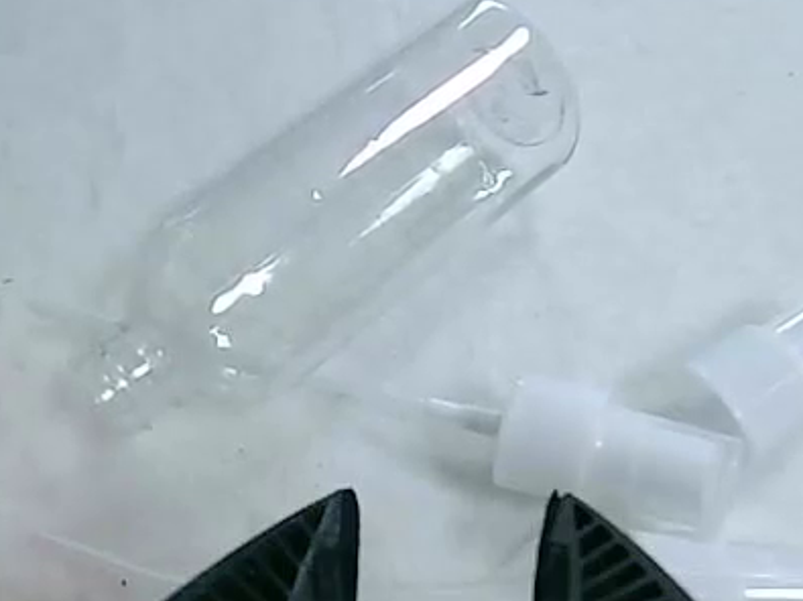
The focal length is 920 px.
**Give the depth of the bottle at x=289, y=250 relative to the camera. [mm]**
214 millimetres from the camera.

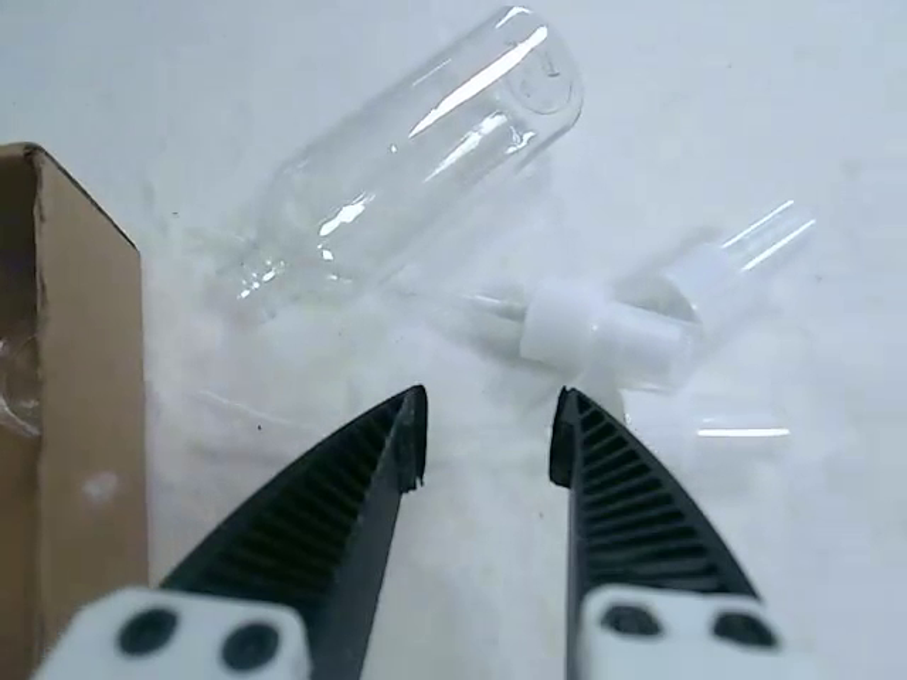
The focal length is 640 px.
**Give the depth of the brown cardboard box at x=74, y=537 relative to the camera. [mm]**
133 millimetres from the camera.

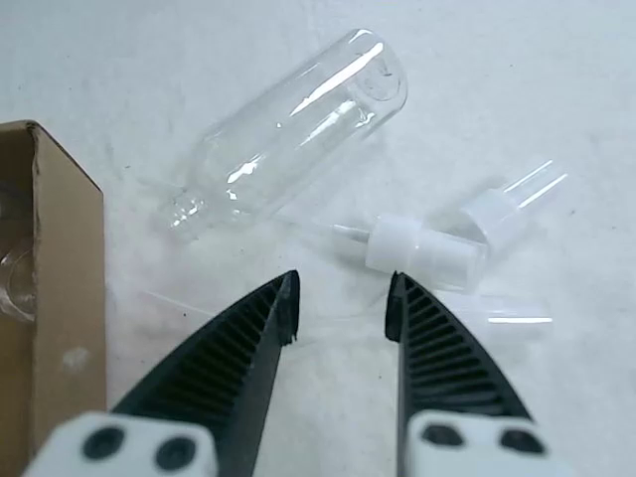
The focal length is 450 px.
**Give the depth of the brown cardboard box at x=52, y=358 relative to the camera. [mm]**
136 millimetres from the camera.

